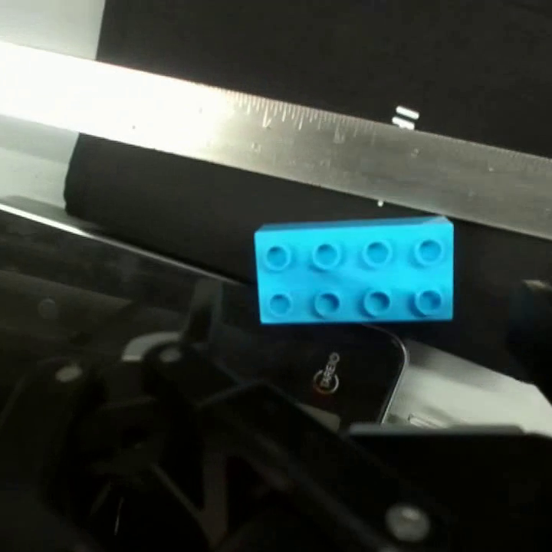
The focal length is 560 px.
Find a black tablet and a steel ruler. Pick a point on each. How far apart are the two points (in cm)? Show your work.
Black tablet: pixel (79, 307), depth ~ 24.7 cm
Steel ruler: pixel (310, 149), depth ~ 20.4 cm
Offset in the image plane ~ 11.5 cm
Depth offset = 24.7 - 20.4 = 4.3 cm
Straight-line distance = sqrt(offset in the image plane**2 + depth offset**2) = sqrt(11.5**2 + 4.3**2) = 12.3 cm
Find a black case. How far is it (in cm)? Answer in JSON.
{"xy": [202, 202], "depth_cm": 23.0}
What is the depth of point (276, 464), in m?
0.079
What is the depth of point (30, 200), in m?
0.254
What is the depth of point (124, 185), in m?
0.233
